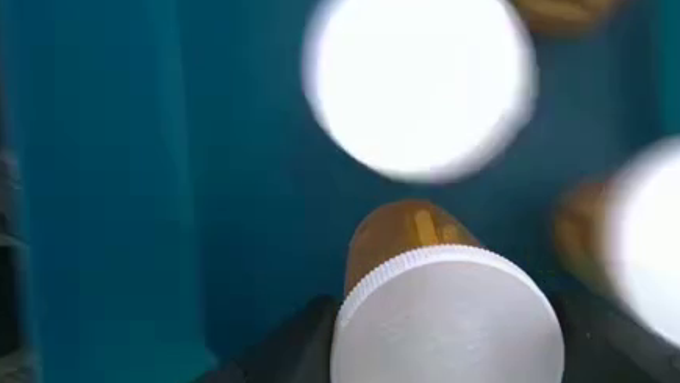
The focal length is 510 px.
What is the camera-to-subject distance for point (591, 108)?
166 millimetres

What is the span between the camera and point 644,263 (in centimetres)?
9.6

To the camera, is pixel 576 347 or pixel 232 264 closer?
pixel 576 347

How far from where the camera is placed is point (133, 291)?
15.5 centimetres

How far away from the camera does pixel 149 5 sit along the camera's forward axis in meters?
0.19

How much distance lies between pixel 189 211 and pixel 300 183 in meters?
0.04

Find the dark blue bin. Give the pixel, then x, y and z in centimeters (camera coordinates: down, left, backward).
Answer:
(239, 180), at (-0.4, 3.5, -18.5)

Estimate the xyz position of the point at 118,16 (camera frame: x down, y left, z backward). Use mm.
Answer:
(-56, 70, -172)

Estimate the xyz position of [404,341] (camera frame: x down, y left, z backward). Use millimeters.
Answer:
(28, -12, -90)

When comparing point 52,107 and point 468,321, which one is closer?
point 468,321

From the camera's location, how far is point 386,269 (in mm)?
93

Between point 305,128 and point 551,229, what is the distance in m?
0.09

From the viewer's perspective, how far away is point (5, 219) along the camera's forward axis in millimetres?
186

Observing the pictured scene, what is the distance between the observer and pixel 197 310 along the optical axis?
184 mm

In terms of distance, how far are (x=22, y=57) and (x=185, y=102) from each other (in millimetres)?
65

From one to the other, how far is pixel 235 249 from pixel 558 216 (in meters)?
0.11

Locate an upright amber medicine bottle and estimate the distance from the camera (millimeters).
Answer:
[446,355], 90 millimeters

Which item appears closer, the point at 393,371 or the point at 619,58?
the point at 393,371

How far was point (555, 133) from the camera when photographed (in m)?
0.17
